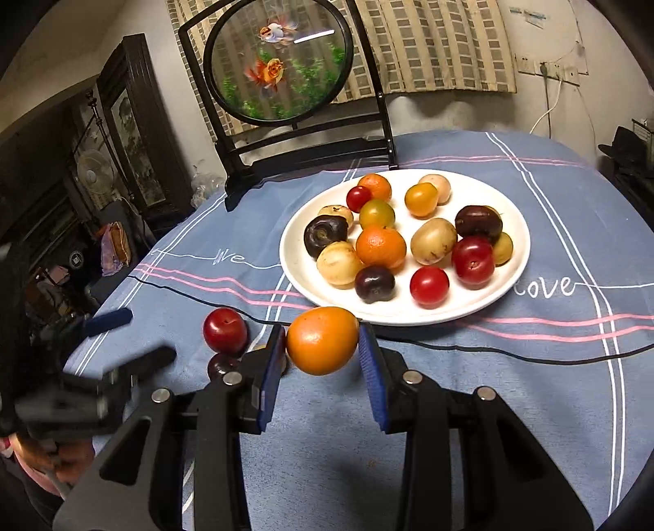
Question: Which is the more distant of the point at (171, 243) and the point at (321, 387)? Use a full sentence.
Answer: In terms of distance to the camera, between the point at (171, 243) and the point at (321, 387) the larger belongs to the point at (171, 243).

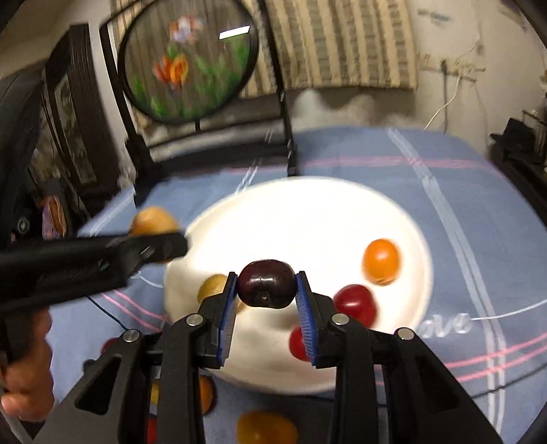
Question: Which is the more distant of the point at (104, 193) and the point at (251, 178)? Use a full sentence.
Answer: In terms of distance to the camera, between the point at (104, 193) and the point at (251, 178) the larger belongs to the point at (104, 193).

